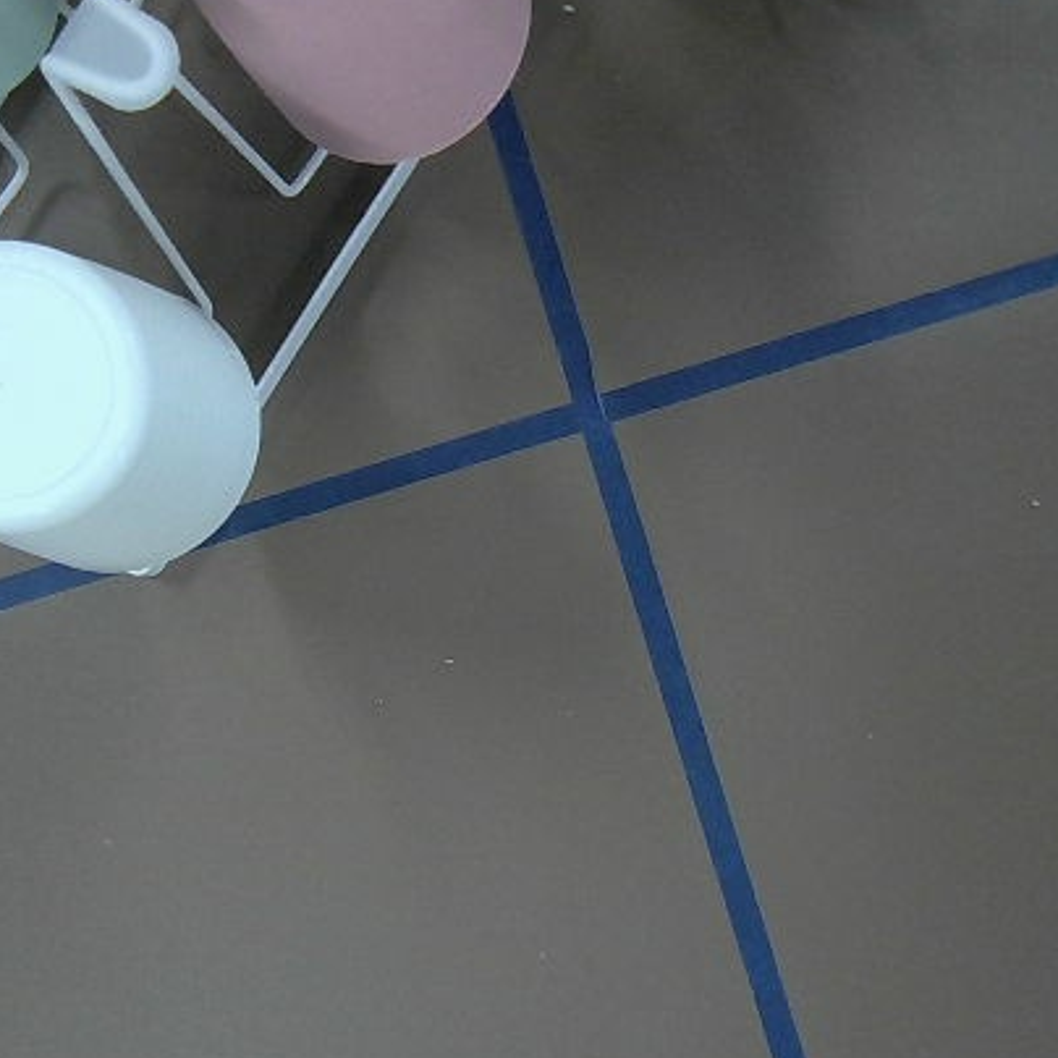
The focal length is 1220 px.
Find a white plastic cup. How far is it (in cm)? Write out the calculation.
Location: (61, 407)
Edge pixels: (9, 542), (109, 270)
Size in pixels = sqrt((109 - 9)^2 + (542 - 270)^2) = 290 px
True size: about 5.8 cm
Depth = focal length * true size / size in pixels = 1220 * 5.8 / 290 = 24.4 cm
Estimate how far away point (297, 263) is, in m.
0.396
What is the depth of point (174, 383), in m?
0.250
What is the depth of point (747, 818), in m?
0.390
